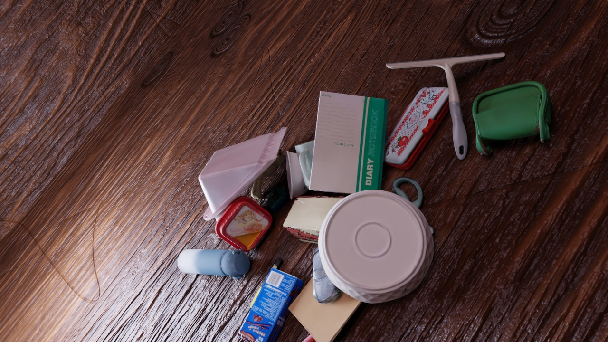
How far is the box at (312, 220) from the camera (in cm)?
91.3
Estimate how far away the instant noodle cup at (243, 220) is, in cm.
107.8
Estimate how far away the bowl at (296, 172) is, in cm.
104.4
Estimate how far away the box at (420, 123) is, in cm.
92.9
